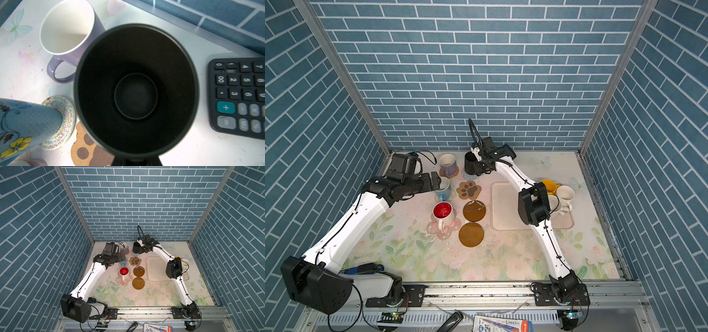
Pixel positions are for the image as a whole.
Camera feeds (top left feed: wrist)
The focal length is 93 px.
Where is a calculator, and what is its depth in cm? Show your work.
Location: (236, 97)
Edge pixels: (236, 58), (236, 134)
Apparent size = 134 − 58 = 76 px
Real size ≈ 11.9 cm
Depth = focal length × real size / apparent size = 93 × 11.9 / 76 = 14.6 cm
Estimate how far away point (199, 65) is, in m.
0.186
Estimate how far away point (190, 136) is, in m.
0.164
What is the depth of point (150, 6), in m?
0.251
